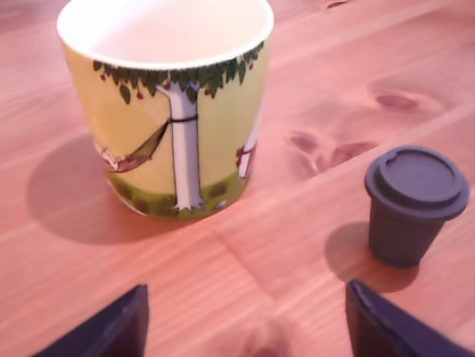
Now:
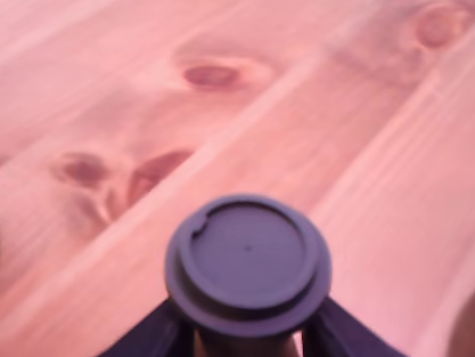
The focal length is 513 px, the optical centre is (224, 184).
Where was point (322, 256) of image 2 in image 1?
[469, 185]
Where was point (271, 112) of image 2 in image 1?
[438, 131]
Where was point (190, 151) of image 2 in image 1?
[376, 144]
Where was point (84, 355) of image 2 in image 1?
[299, 234]
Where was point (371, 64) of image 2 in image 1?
out of view
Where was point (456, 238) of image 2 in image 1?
out of view
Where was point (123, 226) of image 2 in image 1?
[327, 176]
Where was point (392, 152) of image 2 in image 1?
out of view
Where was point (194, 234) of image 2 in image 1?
[388, 160]
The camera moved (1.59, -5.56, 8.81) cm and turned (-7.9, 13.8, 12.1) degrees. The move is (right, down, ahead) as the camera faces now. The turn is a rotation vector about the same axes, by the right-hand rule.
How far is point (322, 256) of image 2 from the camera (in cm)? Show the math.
Match in image 1: (469, 185)
Lens distortion: small
With the camera's turn undone = (469, 185) rotated by (7.9, -13.8, -12.1) degrees = (322, 81)
Disparity in y = 81 − 256 = -175 px
Pixels from centre = 81 − 184 = -103 px
Depth = (focal length × move down − pixels from centre × move ahead) ÷ disparity = (513 × (-5.56) − (-103) × 8.81) ÷ (-175) = (-2852.28 − (-907.43)) ÷ (-175) = -1944.85 ÷ (-175) = 11.1 cm
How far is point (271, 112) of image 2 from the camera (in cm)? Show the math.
Match in image 1: (438, 131)
Lens distortion: small
With the camera's turn undone = (438, 131) rotated by (7.9, -13.8, -12.1) degrees = (286, 34)
Disparity in y = 34 − 112 = -78 px
Pixels from centre = 34 − 184 = -150 px
Depth = (focal length × move down − pixels from centre × move ahead) ÷ disparity = (513 × (-5.56) − (-150) × 8.81) ÷ (-78) = (-2852.28 − (-1321.5)) ÷ (-78) = -1530.78 ÷ (-78) = 19.6 cm
